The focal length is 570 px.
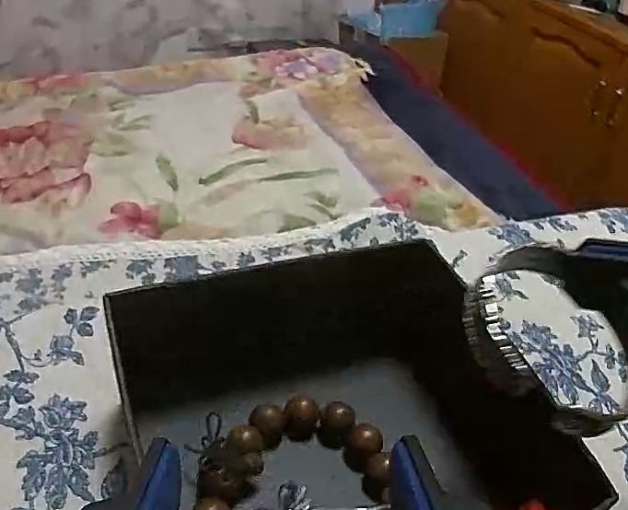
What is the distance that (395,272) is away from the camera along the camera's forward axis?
226 millimetres

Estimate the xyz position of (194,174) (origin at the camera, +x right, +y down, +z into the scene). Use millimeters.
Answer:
(-189, -131, 889)

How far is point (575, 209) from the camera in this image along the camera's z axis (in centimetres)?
148.4

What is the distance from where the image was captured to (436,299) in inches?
8.71

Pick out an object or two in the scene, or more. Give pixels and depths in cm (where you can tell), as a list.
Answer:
- bangle [555,347]
- rose-patterned quilt [104,163]: 88.7 cm
- wooden cabinet [610,89]: 128.9 cm
- black open box [288,283]: 20.8 cm
- brown wooden bead bracelet [279,421]

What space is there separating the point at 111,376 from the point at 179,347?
0.045m

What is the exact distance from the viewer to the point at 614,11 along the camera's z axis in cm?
149.5

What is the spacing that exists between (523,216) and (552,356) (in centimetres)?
68.0

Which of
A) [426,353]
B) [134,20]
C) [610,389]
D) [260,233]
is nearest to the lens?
[426,353]

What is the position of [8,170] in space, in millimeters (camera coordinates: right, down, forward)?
(-508, -152, 848)

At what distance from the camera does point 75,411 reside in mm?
207

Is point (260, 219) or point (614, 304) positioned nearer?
point (614, 304)

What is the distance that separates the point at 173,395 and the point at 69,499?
0.189ft

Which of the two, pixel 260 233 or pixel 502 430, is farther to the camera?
pixel 260 233

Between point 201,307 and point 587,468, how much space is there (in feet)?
0.463

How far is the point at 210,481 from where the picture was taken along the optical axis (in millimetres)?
183

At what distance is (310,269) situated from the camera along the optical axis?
209mm

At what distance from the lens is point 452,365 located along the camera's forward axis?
21.7 centimetres
